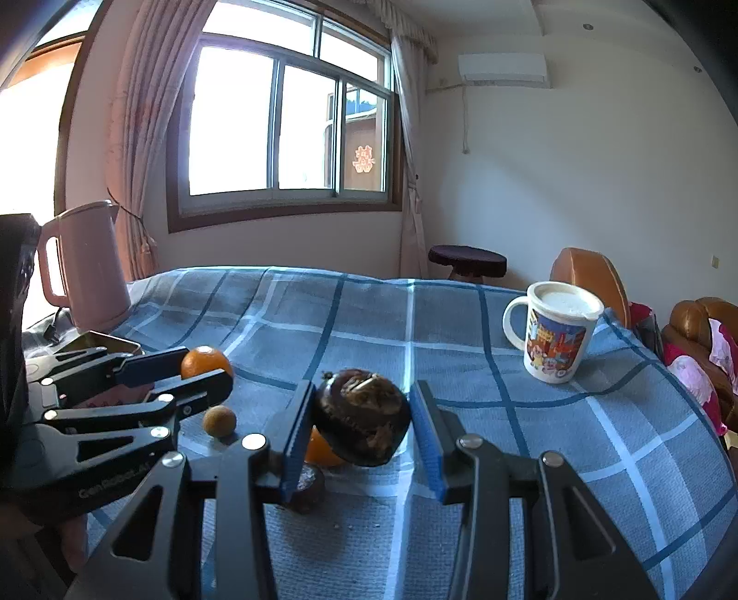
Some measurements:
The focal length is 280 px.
depth to pixel (x=385, y=255): 2330 mm
pixel (x=588, y=399) camera distance: 219 mm
pixel (x=456, y=474) distance from lens: 66 mm
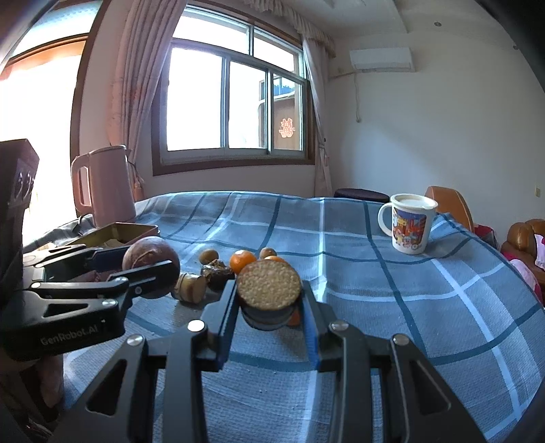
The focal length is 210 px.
depth to pixel (x=347, y=228): 418 mm
pixel (x=330, y=62) camera distance: 1998 mm
pixel (x=394, y=188) distance from lens: 2072 mm
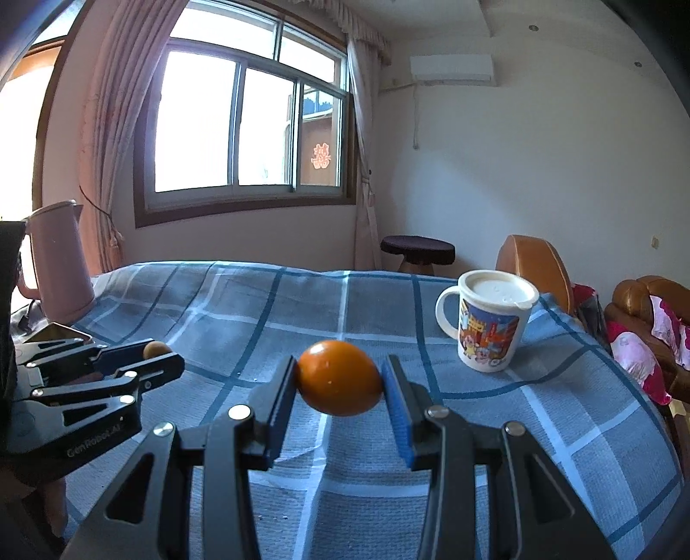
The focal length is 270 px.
depth to pixel (x=430, y=454): 63 mm
pixel (x=413, y=407) camera distance: 79 mm
pixel (x=381, y=192) distance from lens: 2487 mm
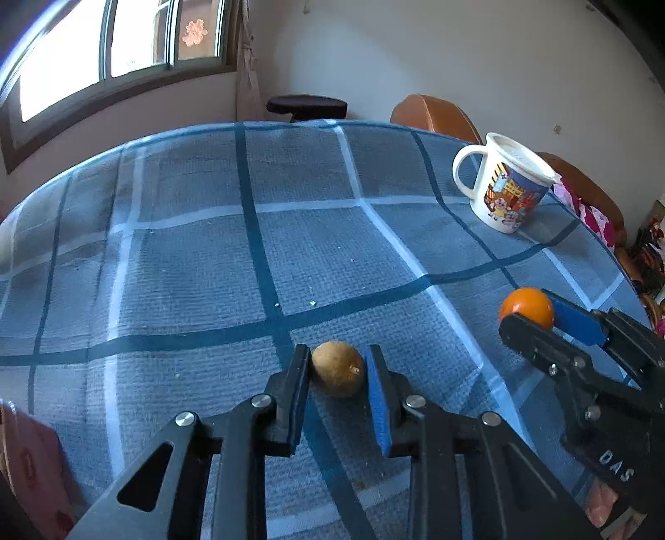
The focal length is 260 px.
depth to pixel (x=388, y=465): 96 mm
pixel (x=202, y=225) camera distance: 172 mm
pixel (x=319, y=112) distance from lens: 1543 mm
